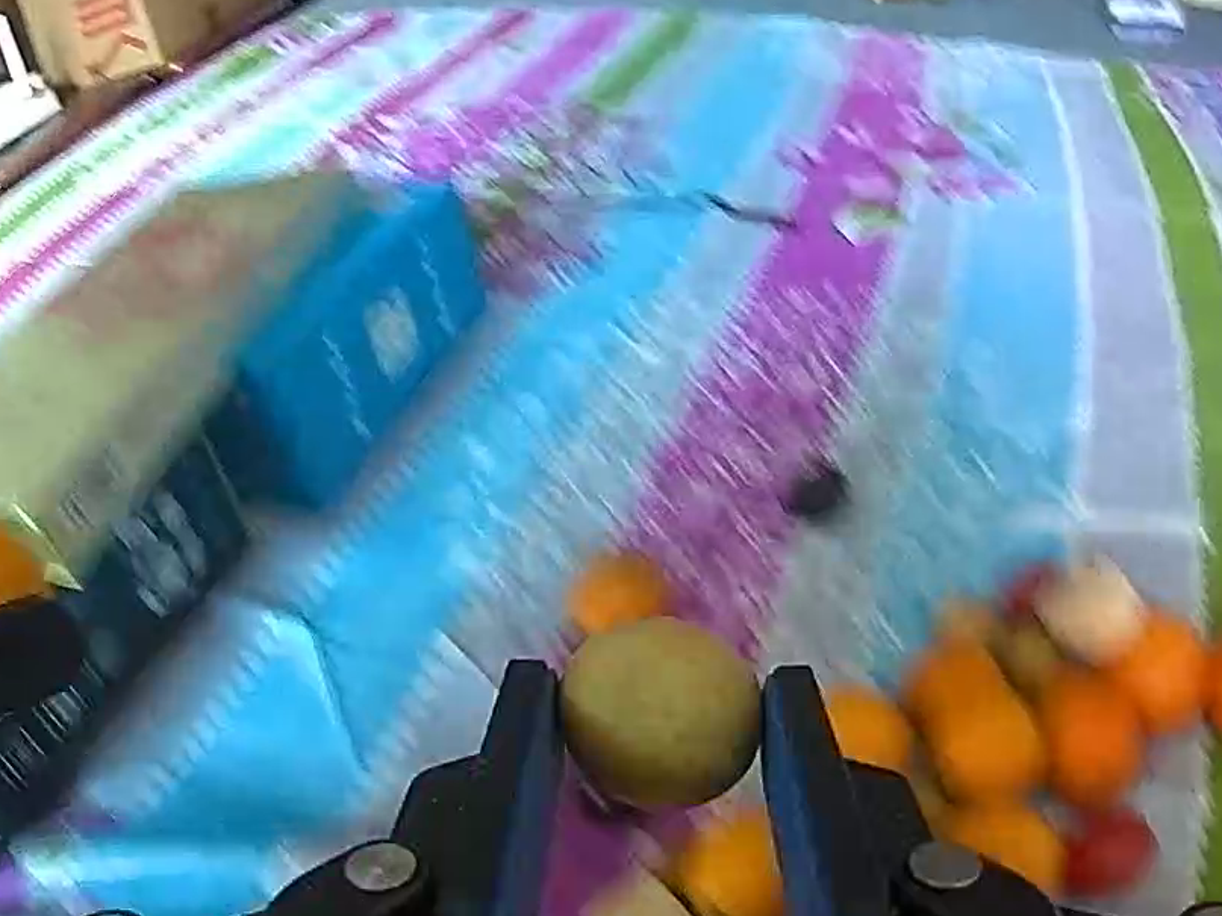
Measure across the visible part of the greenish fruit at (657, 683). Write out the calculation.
True span ≈ 2.3 cm
Opposite edges: (648, 617), (675, 806)
Span in the image = √((675 - 648)² + (806 - 617)²) = 191 px
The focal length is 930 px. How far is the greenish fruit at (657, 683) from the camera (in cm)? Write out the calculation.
Distance = focal length · true span / span in the image = 930 · 2.3 / 191 = 11.2 cm
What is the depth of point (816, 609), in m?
0.35
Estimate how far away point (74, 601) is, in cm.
28.6
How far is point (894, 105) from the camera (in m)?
0.70
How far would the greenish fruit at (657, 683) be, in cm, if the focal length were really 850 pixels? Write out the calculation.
Distance = focal length · true span / span in the image = 850 · 2.3 / 191 = 10.2 cm
